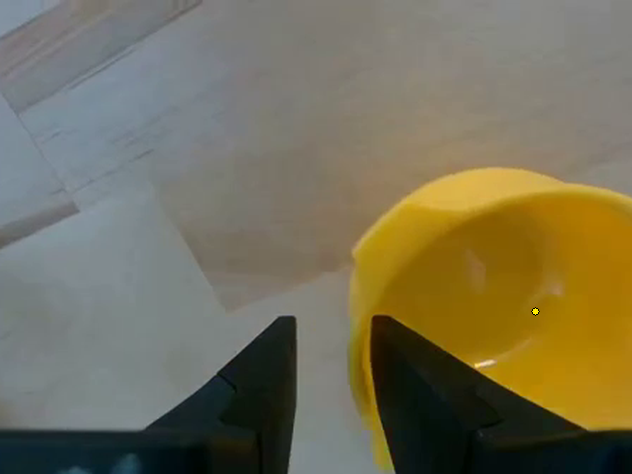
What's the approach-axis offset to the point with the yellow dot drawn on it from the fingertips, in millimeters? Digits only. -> 20
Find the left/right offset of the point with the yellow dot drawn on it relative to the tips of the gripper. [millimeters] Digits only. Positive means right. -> 57
